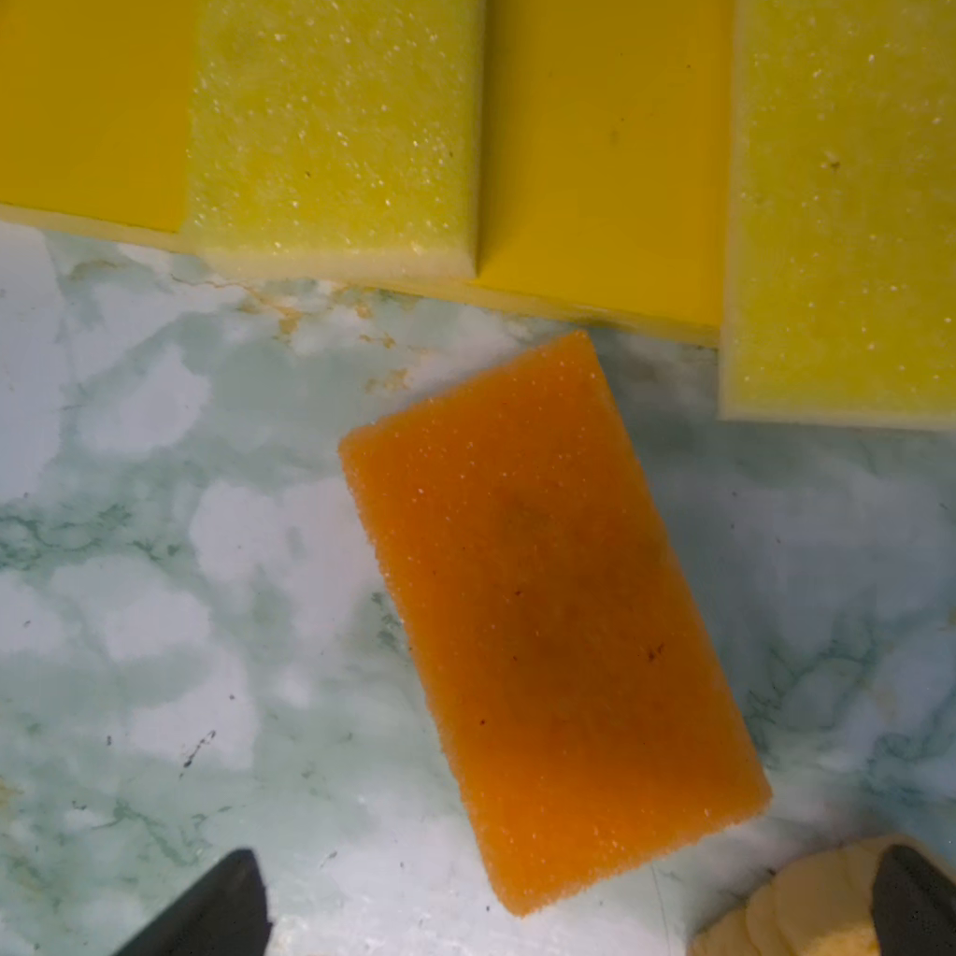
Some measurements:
The lateral shift required before the jaws line up with the orange rectangular foam sponge at (x=577, y=692) is 0.6 centimeters to the right.
The z-distance from the camera to the orange rectangular foam sponge at (x=577, y=692) is 15.3 centimeters.
